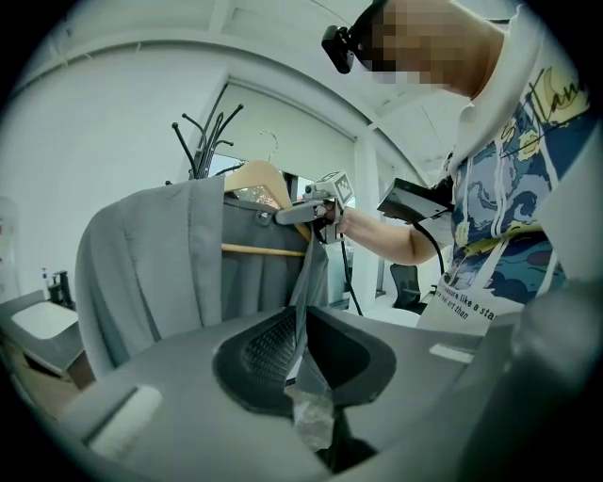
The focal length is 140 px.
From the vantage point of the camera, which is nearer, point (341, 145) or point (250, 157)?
point (250, 157)

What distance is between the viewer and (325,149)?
1.269m

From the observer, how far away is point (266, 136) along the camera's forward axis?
0.971 meters

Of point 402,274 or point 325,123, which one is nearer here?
point 325,123

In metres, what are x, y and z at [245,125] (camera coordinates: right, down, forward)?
(-0.435, -0.882, 0.884)

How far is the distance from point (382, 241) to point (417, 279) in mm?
1928

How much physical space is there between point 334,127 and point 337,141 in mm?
179

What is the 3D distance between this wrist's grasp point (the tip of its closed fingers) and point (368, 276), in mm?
1442

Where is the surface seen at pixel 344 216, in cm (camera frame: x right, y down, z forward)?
(9.7, -5.1, 31.5)

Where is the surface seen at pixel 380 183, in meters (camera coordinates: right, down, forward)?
(1.085, -0.783, 1.752)

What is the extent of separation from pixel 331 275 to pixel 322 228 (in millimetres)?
1357

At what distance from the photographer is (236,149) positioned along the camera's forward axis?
866mm

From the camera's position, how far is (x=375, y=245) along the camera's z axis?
1.210 feet

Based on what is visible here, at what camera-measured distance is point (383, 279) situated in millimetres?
2011

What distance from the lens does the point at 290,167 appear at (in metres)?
1.085

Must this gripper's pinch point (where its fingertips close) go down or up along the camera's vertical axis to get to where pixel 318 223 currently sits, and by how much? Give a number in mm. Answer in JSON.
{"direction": "up", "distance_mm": 89}

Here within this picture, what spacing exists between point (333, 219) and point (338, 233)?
0.052 meters

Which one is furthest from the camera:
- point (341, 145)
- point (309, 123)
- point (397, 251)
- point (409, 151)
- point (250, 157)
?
point (409, 151)

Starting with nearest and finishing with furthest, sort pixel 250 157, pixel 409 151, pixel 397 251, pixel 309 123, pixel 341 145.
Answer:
pixel 397 251
pixel 250 157
pixel 309 123
pixel 341 145
pixel 409 151

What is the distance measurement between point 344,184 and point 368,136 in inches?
69.48

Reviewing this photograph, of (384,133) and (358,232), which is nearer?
(358,232)

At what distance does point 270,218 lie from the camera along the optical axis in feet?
0.811

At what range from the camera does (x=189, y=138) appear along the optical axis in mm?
610

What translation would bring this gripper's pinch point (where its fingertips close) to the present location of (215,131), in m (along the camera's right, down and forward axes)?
(-0.373, -0.511, 0.349)

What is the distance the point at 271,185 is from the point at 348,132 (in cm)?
180.4

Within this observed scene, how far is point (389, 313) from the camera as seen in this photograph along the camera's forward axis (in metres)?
1.270

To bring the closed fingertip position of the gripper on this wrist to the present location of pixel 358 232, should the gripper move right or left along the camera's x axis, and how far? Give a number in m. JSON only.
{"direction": "right", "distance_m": 0.144}
